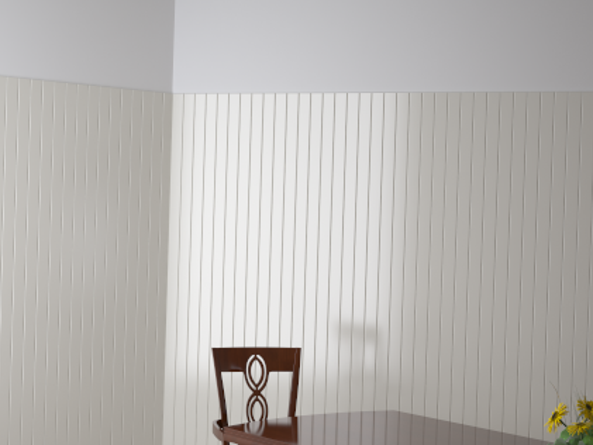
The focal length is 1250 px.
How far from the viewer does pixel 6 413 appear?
4.93m

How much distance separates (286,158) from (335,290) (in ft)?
1.95

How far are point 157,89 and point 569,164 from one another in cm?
177

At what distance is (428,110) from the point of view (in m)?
5.03

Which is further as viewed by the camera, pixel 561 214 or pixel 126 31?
pixel 126 31

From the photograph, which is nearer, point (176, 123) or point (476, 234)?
point (476, 234)

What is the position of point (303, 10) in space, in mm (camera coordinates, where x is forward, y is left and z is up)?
(5218, -29, 887)

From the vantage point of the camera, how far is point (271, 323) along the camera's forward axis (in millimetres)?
5244

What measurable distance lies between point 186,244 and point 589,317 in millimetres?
1717

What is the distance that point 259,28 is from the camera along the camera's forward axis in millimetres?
5282

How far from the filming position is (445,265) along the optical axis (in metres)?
5.01

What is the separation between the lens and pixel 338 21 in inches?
203

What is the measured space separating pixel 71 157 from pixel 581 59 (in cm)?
207

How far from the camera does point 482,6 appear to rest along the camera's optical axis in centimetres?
498

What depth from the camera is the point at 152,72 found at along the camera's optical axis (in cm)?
534

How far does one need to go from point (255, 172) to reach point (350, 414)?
55.1 inches

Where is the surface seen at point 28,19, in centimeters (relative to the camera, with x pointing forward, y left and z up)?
(497, 107, 81)

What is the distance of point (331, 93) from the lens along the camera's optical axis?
5165mm

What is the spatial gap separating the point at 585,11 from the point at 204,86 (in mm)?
1613

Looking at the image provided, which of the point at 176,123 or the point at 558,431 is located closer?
the point at 558,431

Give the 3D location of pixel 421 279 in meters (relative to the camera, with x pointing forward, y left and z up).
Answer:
(5.04, -0.51, -0.23)
